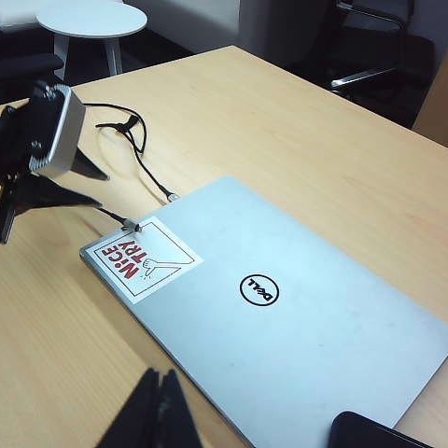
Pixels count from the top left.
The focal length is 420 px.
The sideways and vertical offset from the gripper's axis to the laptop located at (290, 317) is 8.9 cm right and 21.1 cm down.
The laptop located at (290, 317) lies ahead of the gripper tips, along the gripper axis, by 24.1 cm.
